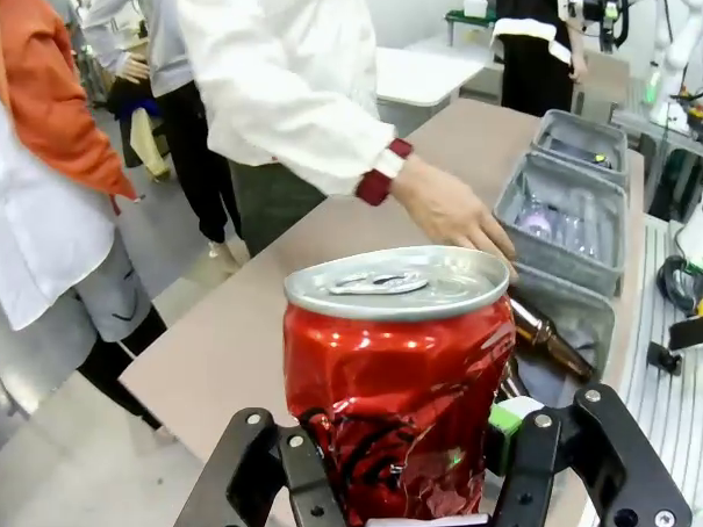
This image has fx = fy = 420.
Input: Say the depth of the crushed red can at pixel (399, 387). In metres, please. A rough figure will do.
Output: The depth is 0.10 m.
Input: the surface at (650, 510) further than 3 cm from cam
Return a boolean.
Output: True
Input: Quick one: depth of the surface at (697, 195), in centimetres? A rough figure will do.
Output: Around 156 cm.
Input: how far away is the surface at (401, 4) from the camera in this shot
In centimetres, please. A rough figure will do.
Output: Close to 253 cm.
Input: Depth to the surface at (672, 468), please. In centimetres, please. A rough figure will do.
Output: Looks like 49 cm.
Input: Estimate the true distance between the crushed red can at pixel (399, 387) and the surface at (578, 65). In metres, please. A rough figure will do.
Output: I get 1.73 m.
